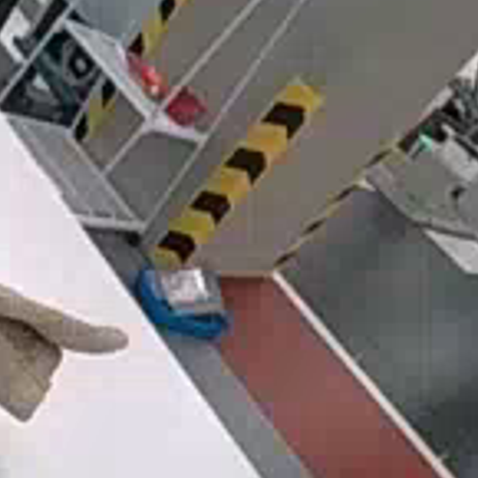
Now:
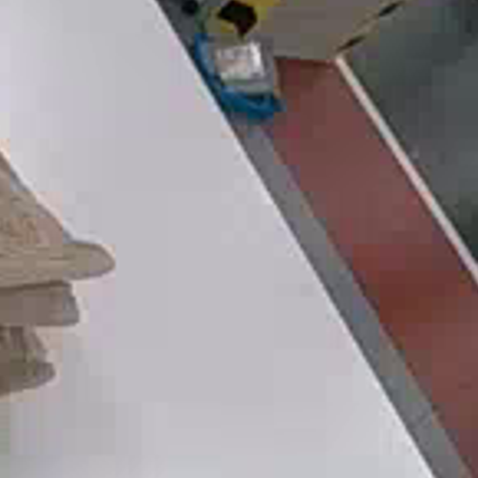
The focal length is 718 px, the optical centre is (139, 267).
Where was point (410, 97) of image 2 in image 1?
[345, 302]
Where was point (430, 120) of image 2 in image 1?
[367, 321]
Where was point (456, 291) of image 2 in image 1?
out of view
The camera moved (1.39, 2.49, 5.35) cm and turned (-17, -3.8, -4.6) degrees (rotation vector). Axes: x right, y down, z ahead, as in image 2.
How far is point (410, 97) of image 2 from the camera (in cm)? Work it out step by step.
Match in image 1: (345, 302)
Lens distortion: small
Without the rotation = (345, 302) rotated by (17, 3.8, 4.6) degrees = (409, 103)
Parallax in y = 103 - 97 = 6 px, too small to triangulate
Estimated depth ≈ 343.8 cm
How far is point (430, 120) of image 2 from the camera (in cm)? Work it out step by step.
Match in image 1: (367, 321)
Lens distortion: small
Without the rotation = (367, 321) rotated by (17, 3.8, 4.6) degrees = (429, 125)
Parallax in y = 125 - 120 = 5 px, too small to triangulate
Estimated depth ≈ 345.3 cm
